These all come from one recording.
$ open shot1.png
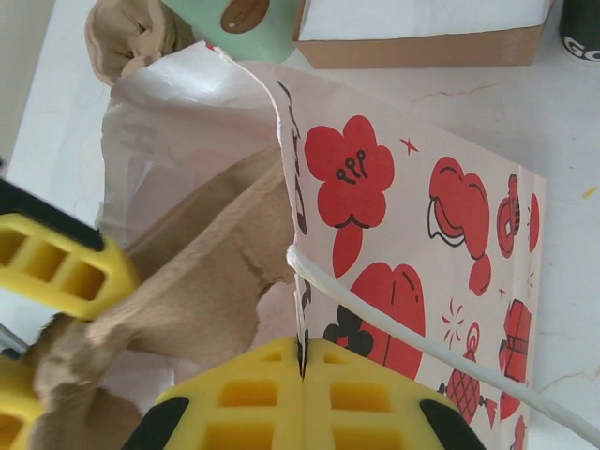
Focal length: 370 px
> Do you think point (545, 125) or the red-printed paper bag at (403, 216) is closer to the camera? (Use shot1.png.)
Looks like the red-printed paper bag at (403, 216).
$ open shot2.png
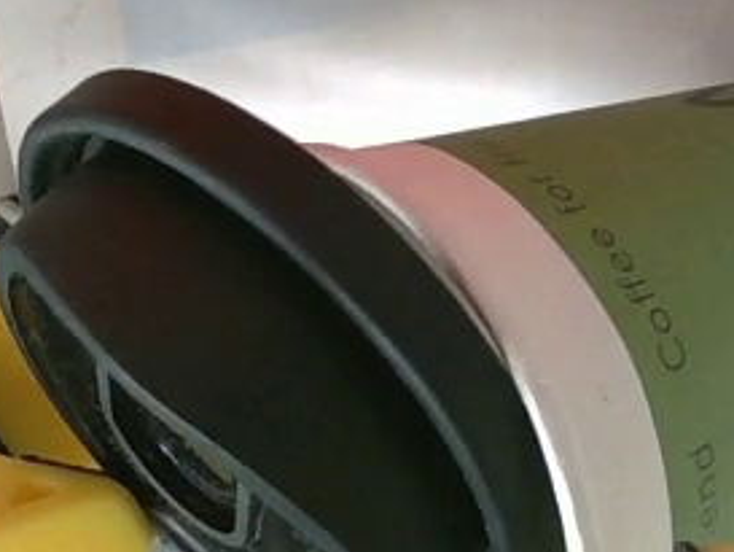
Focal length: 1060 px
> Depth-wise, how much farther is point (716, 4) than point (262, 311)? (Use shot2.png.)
Just about 9.7 centimetres.
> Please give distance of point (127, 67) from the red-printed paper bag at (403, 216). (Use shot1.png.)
Looks like 35.5 centimetres.
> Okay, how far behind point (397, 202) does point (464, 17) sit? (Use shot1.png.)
Point (464, 17) is farther by 14.1 centimetres.
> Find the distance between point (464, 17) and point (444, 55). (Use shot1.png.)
About 3.5 centimetres, straight-line.
